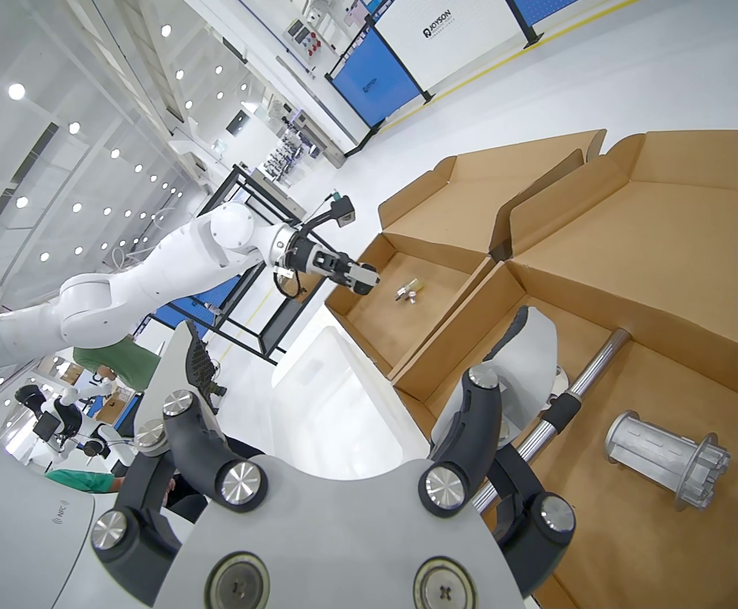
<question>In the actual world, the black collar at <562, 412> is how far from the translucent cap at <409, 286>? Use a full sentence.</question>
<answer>From the black collar at <562, 412> to the translucent cap at <409, 286> it is 0.33 metres.</answer>
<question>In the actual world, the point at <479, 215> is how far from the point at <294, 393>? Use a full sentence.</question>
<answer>From the point at <479, 215> to the point at <294, 393> it is 0.52 metres.</answer>
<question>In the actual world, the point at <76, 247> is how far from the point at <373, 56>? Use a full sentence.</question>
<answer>From the point at <76, 247> to the point at <373, 56> it is 5.08 metres.</answer>
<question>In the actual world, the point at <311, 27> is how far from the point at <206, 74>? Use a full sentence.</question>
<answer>From the point at <311, 27> to the point at <206, 74> it is 2.19 metres.</answer>
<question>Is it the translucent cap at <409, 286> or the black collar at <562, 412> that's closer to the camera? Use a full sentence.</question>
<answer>Of the translucent cap at <409, 286> and the black collar at <562, 412>, nearest the camera position is the black collar.</answer>
